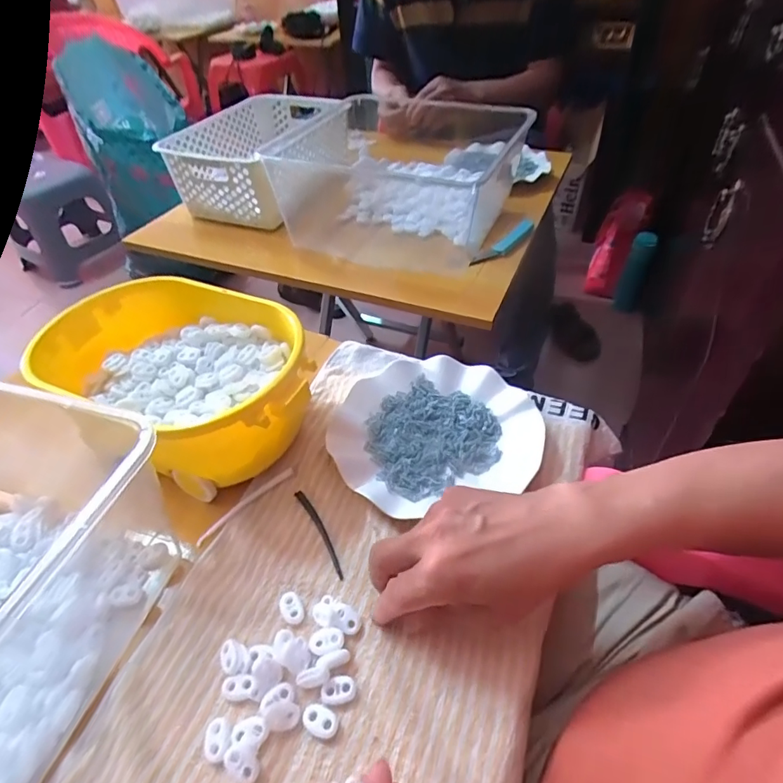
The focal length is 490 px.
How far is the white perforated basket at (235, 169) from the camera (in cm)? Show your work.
Endpoints: (153, 149), (341, 102)
Actual size ≈ 33.2 cm
Size in the image = √((341 − 153)² + (149 − 102)²) = 194 px
Depth = focal length × actual size / size in the image = 490 × 33.2 / 194 = 83.9 cm
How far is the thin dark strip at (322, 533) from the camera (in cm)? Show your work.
Endpoints: (297, 490), (343, 577)
Actual size ≈ 7.9 cm
Size in the image = √((343 − 297)² + (577 − 490)²) = 98 px
Depth = focal length × actual size / size in the image = 490 × 7.9 / 98 = 39.5 cm
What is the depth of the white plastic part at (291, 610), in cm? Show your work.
Endpoints: (291, 591), (291, 626)
Actual size ≈ 2.5 cm
Size in the image = 626 − 591 = 35 px
Depth = focal length × actual size / size in the image = 490 × 2.5 / 35 = 35.0 cm
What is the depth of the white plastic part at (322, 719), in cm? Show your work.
Endpoints: (320, 704), (320, 739)
Actual size ≈ 2.2 cm
Size in the image = 739 − 704 = 35 px
Depth = focal length × actual size / size in the image = 490 × 2.2 / 35 = 30.8 cm
